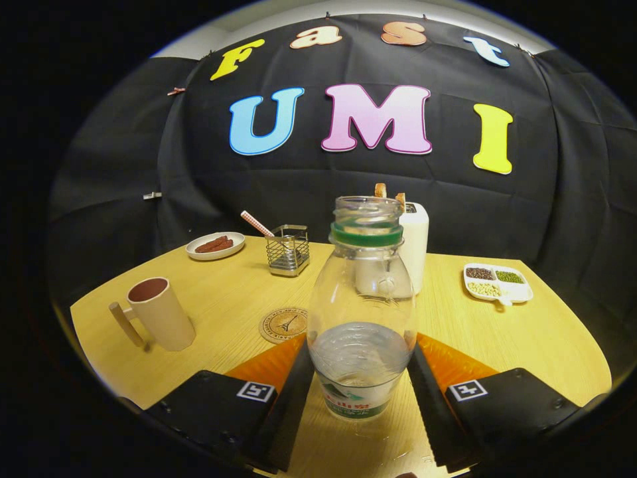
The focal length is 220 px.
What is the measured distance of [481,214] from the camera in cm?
55.4

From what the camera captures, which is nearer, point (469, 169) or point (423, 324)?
point (423, 324)

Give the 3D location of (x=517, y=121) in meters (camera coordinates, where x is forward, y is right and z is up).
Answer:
(0.397, 0.649, 0.504)

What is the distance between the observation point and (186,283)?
1.508 feet

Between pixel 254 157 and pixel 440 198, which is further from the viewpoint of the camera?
pixel 254 157

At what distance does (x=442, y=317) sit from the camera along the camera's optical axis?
28.2cm

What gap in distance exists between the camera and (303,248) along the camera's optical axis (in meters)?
0.50

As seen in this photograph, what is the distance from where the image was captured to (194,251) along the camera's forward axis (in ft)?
2.13

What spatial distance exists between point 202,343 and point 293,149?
0.69 m

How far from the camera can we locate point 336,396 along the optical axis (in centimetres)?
10.0

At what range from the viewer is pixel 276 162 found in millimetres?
736

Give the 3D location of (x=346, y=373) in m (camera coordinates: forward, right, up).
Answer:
(0.091, 0.010, -0.078)

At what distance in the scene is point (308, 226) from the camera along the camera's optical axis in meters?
0.77

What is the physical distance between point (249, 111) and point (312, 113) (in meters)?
0.29

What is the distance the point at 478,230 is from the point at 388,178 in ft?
1.17

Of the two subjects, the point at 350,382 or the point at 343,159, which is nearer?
the point at 350,382

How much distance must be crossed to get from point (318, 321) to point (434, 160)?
2.174 ft

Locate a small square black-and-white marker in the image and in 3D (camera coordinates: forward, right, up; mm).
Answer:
[255, 391], at (66, -31, -71)
